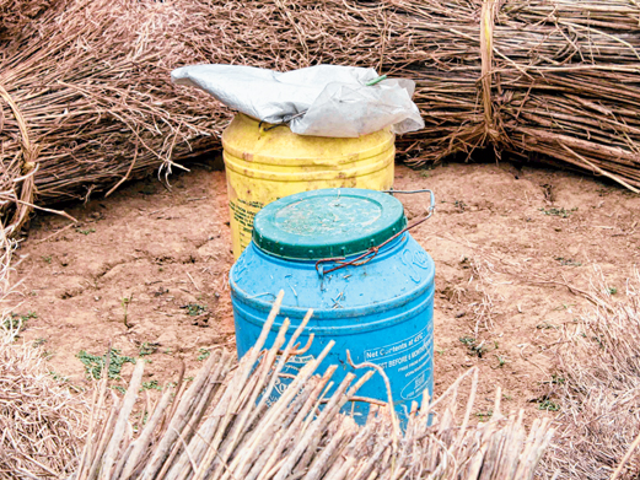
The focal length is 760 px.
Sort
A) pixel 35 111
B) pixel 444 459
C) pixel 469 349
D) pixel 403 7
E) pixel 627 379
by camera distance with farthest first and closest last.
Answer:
pixel 403 7 > pixel 35 111 > pixel 469 349 > pixel 627 379 > pixel 444 459

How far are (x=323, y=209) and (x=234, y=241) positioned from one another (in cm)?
92

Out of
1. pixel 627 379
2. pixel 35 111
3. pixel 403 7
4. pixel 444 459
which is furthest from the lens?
pixel 403 7

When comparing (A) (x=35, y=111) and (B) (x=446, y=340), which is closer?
(B) (x=446, y=340)

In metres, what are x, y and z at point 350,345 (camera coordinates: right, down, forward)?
(0.10, 0.35, 2.54)

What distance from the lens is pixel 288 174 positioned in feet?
10.5

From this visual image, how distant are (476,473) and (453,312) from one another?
2487 millimetres

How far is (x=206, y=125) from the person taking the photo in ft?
17.5

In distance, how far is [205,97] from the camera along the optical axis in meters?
5.40

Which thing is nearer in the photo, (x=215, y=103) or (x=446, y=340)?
(x=446, y=340)

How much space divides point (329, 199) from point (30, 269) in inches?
103

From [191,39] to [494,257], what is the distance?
270 centimetres

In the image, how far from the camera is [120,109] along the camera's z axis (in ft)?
16.1

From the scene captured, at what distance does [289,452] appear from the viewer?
5.84 feet

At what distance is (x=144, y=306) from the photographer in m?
4.34

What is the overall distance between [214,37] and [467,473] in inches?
177

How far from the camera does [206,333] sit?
4047 millimetres

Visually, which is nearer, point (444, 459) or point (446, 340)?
point (444, 459)

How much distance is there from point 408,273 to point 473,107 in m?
3.22

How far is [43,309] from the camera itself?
4262mm

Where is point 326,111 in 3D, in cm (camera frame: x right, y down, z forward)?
(2, -53, 311)

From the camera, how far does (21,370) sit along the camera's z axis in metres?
2.65

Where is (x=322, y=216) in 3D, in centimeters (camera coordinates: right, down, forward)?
(1, -8, 276)
